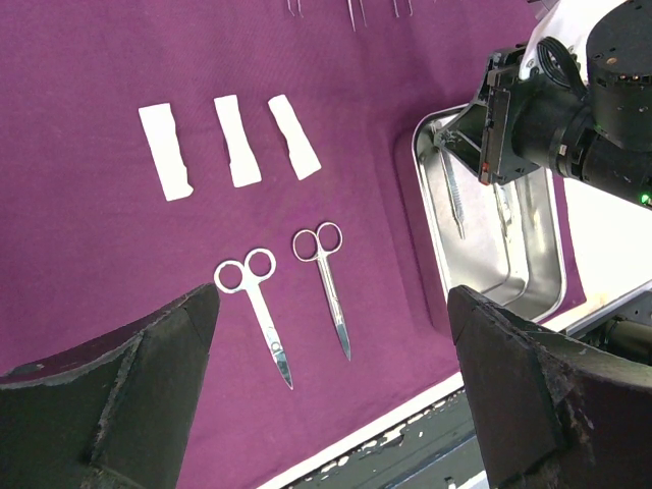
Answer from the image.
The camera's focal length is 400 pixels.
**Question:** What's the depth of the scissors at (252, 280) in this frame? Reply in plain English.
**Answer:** Along the camera's viewing axis, the scissors at (252, 280) is 343 mm out.

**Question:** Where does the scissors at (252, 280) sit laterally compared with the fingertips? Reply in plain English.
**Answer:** Relative to the jaws, the side-to-side position of the scissors at (252, 280) is 70 mm left.

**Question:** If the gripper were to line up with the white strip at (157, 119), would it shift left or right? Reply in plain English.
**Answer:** Relative to the gripper, the white strip at (157, 119) is on the left.

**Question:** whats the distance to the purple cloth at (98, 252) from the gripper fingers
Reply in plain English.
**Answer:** Measured at the fingertips, my distance to the purple cloth at (98, 252) is 229 mm.

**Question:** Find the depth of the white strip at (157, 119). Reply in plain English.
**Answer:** The estimated depth of the white strip at (157, 119) from the camera is 298 mm.

